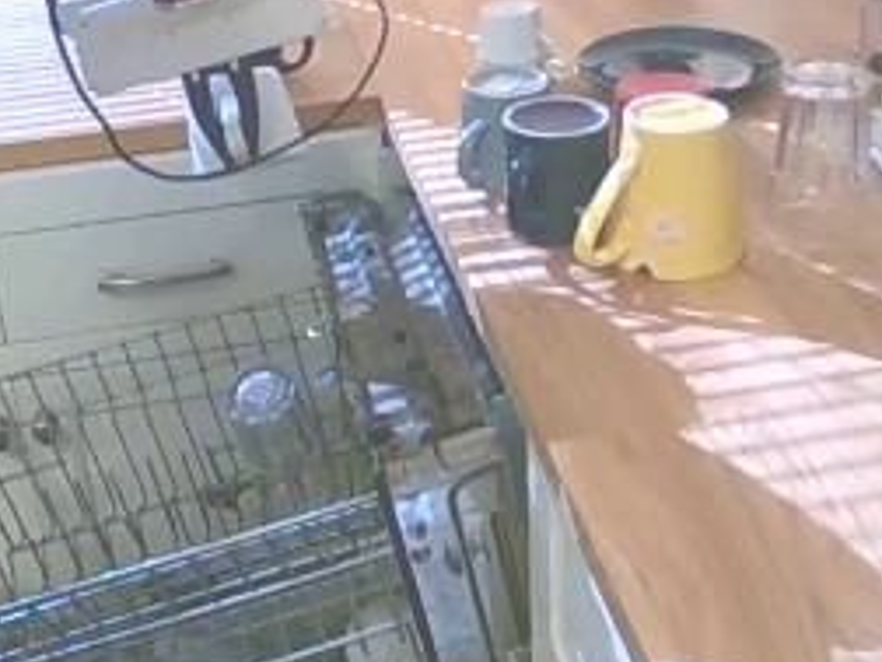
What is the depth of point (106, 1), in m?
1.057
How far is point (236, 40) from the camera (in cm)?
108.5
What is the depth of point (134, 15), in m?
1.067
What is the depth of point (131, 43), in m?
1.074
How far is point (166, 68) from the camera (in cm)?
108.8
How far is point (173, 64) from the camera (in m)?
1.087
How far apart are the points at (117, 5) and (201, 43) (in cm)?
7.1
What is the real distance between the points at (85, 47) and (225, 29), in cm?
10.9
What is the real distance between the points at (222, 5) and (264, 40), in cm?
4.3
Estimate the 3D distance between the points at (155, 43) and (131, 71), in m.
0.031
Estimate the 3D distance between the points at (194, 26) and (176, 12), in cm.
1.7
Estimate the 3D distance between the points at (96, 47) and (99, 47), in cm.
0.3
